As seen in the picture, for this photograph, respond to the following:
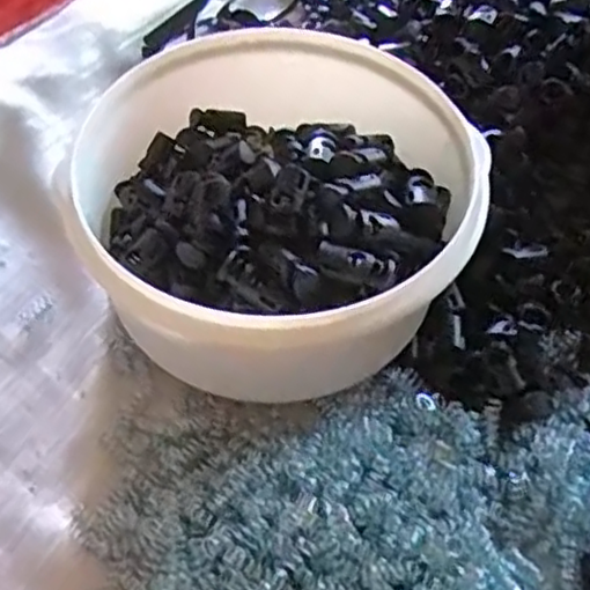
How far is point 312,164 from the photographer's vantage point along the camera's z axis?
307 millimetres

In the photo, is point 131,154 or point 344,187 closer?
point 344,187

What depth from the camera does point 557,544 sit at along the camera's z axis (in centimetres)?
30.4

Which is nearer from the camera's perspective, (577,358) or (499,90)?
(577,358)

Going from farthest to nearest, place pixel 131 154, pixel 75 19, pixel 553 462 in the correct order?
1. pixel 75 19
2. pixel 131 154
3. pixel 553 462

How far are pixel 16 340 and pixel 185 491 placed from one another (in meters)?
0.11

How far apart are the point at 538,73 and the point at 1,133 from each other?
10.72 inches

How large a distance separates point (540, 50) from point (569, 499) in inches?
8.14

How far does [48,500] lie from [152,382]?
0.06 m

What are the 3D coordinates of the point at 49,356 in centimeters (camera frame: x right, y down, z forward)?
(-10.9, 2.7, 34.2)

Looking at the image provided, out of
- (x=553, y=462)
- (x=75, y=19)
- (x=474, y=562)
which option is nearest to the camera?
(x=474, y=562)

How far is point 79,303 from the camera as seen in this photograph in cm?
35.6

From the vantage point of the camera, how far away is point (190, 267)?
0.30 m

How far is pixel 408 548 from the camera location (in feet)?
0.92

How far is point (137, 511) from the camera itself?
0.29 meters

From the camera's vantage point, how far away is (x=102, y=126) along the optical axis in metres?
0.32

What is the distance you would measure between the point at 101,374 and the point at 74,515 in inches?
2.41

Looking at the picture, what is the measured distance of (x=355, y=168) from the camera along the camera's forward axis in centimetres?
30.0

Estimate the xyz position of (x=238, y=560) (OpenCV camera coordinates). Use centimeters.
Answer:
(-2.0, 9.2, 28.0)

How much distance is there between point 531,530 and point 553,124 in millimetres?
183

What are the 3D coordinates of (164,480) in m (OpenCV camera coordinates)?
(-0.050, 0.070, 0.302)

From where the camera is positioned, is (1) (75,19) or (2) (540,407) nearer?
(2) (540,407)

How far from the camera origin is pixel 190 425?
1.057ft
